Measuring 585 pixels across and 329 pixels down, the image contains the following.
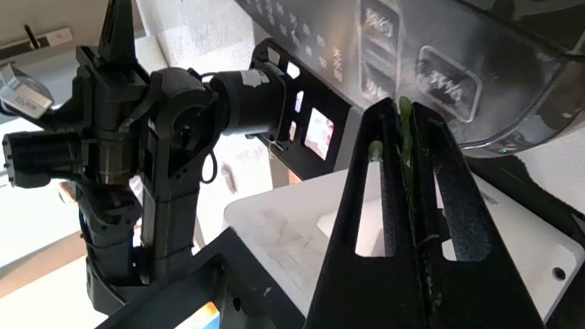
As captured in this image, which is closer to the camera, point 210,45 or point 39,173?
point 39,173

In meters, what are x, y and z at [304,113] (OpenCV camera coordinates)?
(0.017, -0.064, 0.589)

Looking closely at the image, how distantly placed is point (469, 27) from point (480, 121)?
27 mm

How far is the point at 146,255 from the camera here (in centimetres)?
63.8

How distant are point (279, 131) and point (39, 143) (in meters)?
0.262

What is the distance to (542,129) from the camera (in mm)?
116

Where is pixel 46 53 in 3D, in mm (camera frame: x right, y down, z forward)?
(-1228, -566, 2537)

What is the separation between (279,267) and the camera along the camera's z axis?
275 millimetres

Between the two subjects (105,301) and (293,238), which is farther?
(105,301)

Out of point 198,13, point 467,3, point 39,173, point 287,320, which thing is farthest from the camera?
point 198,13

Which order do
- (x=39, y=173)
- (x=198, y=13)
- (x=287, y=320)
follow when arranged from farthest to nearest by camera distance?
(x=198, y=13), (x=39, y=173), (x=287, y=320)

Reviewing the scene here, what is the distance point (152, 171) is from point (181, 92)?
0.337 ft

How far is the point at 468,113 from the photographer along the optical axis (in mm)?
126

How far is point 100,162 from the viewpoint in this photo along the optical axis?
0.531m

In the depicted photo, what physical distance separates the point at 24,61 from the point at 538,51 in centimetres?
281.6

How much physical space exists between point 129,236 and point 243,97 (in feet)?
0.698

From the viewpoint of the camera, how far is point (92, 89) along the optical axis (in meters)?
0.496

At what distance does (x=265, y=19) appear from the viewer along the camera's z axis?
208mm

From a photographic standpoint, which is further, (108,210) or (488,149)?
(108,210)

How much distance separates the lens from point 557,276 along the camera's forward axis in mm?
347

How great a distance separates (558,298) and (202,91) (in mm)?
407

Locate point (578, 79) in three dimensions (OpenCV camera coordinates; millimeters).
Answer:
(66, -19, 99)

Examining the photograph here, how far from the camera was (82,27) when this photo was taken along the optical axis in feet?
8.328
